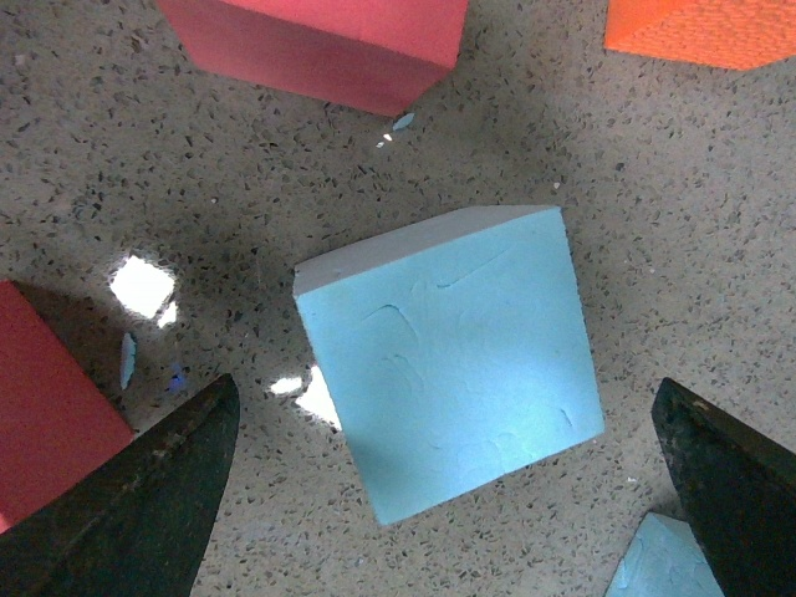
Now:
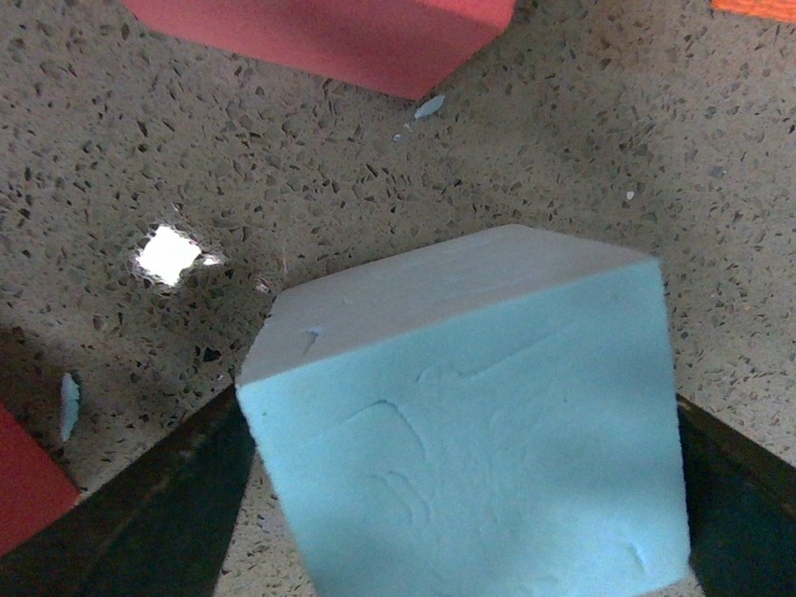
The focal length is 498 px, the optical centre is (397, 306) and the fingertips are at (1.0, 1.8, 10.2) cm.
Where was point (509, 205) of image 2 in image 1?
[466, 194]
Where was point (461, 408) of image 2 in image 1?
[440, 310]
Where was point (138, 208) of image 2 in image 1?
[185, 201]
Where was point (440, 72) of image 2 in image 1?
[411, 96]
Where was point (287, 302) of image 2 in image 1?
[307, 265]
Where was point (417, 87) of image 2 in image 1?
[394, 107]
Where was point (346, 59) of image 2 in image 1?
[340, 86]
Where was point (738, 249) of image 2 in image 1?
[641, 225]
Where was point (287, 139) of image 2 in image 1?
[298, 147]
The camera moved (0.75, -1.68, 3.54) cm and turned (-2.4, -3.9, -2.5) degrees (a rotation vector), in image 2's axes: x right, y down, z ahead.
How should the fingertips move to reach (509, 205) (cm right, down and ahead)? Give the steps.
Match in image 1: (466, 194)
Lens distortion: small
Without the rotation = (466, 194) rotated by (2.4, 3.9, 2.5) degrees = (507, 174)
Disparity in y = 174 - 205 = -31 px
Pixels from centre = 174 - 306 = -132 px
Depth = (focal length * move down - pixels from centre * move ahead) / disparity = (498 * (-1.68) - (-132) * 3.54) / (-31) = (-836.64 - (-467.28)) / (-31) = -369.36 / (-31) = 11.9 cm
Right of the camera = (x - centre x) * depth / focal length = (509 - 397) * 11.9 / 498 = 2.7 cm
Down from the camera = (y - centre y) * depth / focal length = (205 - 306) * 11.9 / 498 = -2.4 cm
Offset = (right, down, depth) - fingertips = (2.7, -2.4, 11.9) - (1.0, 1.8, 10.2) = (1.7, -4.2, 1.7) cm
Is that point where the fingertips would close? no
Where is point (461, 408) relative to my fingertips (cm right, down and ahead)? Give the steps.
Match in image 1: (440, 310)
Lens distortion: small
Without the rotation = (440, 310) rotated by (2.4, 3.9, 2.5) degrees = (475, 292)
Disparity in y = 292 - 408 = -116 px
Pixels from centre = 292 - 306 = -14 px
Depth = (focal length * move down - pixels from centre * move ahead) / disparity = (498 * (-1.68) - (-14) * 3.54) / (-116) = (-836.64 - (-49.56)) / (-116) = -787.08 / (-116) = 6.8 cm
Right of the camera = (x - centre x) * depth / focal length = (461 - 397) * 6.8 / 498 = 0.9 cm
Down from the camera = (y - centre y) * depth / focal length = (408 - 306) * 6.8 / 498 = 1.4 cm
Offset = (right, down, depth) - fingertips = (0.9, 1.4, 6.8) - (1.0, 1.8, 10.2) = (-0.1, -0.4, -3.4) cm
Is that point where the fingertips would close? no
